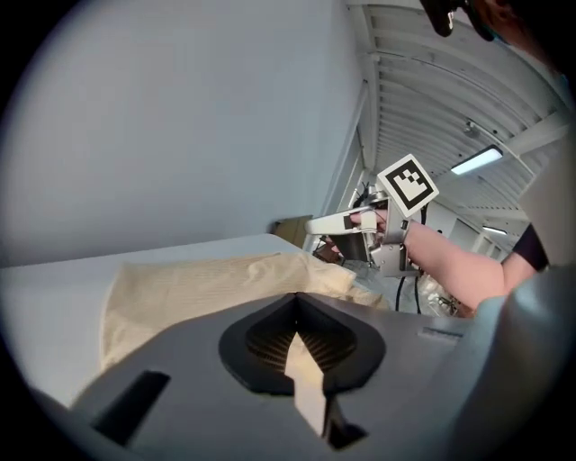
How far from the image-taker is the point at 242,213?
0.574 m

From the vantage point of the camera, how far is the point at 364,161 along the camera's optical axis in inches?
135.95

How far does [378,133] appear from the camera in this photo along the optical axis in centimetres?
217.5

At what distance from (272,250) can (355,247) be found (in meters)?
0.250

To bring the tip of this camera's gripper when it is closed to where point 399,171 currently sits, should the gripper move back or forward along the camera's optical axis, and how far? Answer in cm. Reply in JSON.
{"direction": "forward", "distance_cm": 3.1}

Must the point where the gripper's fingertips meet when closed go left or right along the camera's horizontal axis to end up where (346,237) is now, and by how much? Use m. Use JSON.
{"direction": "right", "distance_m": 0.083}

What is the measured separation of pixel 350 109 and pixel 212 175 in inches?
57.95

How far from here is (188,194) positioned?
347 mm

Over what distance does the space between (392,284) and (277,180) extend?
3.281 metres

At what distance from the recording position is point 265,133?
478mm

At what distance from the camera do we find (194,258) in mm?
258

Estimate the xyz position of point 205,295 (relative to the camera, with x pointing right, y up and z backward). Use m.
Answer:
(-0.140, -0.109, -0.187)

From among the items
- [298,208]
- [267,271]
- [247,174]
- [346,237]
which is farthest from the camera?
[298,208]

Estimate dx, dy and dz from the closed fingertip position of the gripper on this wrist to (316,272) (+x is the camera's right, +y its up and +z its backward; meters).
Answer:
(0.053, -0.056, -0.219)

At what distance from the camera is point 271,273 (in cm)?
28.5

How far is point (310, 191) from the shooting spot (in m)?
1.064

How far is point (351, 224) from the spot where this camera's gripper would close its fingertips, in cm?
11.5

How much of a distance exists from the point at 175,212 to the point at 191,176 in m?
0.117

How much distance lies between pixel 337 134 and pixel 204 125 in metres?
1.133

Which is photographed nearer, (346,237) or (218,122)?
(346,237)

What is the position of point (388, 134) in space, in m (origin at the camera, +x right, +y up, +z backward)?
(1.956, 1.913, -2.084)

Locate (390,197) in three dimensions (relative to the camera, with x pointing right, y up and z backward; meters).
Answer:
(0.122, 0.039, -0.145)

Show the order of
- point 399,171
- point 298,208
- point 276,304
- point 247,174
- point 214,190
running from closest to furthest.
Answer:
point 276,304 < point 399,171 < point 214,190 < point 247,174 < point 298,208

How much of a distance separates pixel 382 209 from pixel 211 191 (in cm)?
47.2

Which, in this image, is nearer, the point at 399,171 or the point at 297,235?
the point at 399,171

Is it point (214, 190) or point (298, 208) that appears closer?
point (214, 190)

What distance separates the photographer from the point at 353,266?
9.056 ft
